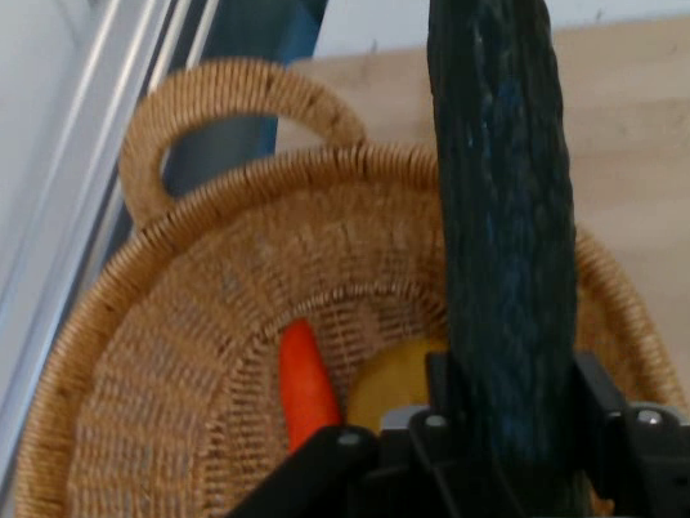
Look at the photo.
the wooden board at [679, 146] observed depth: 13.8 in
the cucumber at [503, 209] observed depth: 5.9 in
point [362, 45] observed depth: 17.2 in
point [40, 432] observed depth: 13.0 in
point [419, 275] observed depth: 14.3 in
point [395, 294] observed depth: 14.4 in
